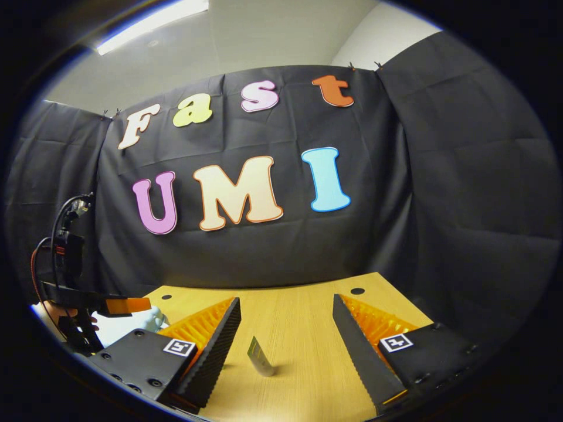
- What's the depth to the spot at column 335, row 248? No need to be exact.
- Approximately 762 millimetres.
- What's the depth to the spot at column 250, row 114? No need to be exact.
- Approximately 822 millimetres.
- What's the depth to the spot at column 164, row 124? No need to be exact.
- Approximately 793 millimetres.
